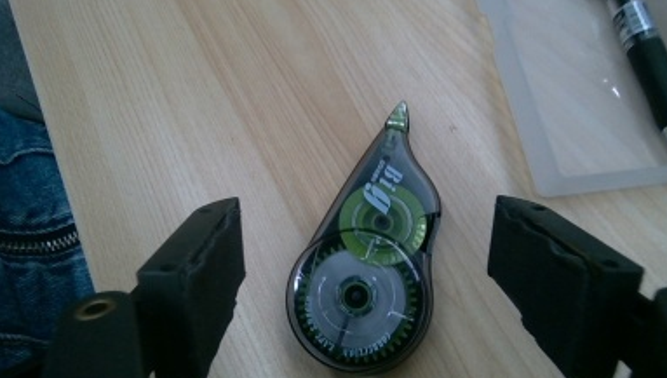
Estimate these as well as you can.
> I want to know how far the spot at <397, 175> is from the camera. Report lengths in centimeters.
14.0 centimeters
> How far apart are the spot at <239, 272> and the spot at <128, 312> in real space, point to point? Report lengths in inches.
1.3 inches
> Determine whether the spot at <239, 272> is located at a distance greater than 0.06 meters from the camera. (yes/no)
Yes
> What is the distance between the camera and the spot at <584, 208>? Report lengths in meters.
0.143 meters
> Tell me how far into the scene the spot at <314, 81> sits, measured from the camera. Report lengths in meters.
0.175 meters
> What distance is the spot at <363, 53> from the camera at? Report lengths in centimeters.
17.8 centimeters
